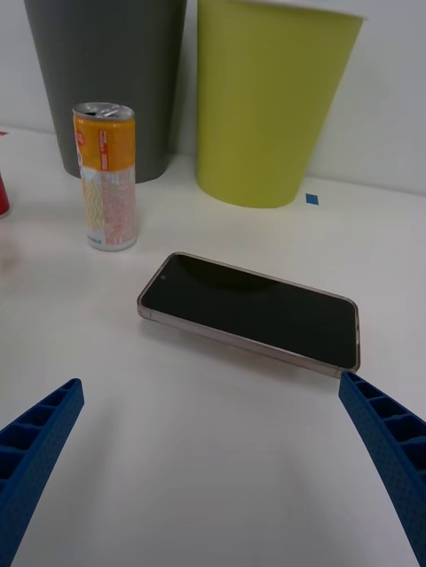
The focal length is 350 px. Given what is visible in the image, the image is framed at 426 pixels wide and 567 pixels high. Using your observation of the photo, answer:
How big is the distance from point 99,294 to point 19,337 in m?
0.074

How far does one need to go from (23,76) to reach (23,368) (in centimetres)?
57.3

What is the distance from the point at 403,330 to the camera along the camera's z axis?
0.323 metres

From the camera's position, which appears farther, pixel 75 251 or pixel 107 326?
pixel 75 251

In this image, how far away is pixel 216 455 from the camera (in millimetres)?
210

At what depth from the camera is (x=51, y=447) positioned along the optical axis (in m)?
0.113

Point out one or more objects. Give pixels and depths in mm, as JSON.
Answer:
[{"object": "dark phone", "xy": [252, 306], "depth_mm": 264}]

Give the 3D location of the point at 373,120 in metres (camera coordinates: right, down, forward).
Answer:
(0.261, -0.265, 0.557)

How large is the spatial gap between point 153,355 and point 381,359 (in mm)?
188

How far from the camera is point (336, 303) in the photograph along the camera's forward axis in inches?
10.98

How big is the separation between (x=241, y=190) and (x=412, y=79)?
316 millimetres

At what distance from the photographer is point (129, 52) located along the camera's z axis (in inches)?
15.46

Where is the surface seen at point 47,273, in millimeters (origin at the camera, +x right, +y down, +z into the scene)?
(-154, -10, 325)

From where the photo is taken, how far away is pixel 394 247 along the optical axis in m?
0.451

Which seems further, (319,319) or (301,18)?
(301,18)

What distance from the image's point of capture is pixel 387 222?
508mm

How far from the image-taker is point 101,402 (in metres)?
0.229

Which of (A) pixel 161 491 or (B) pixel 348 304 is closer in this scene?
(A) pixel 161 491
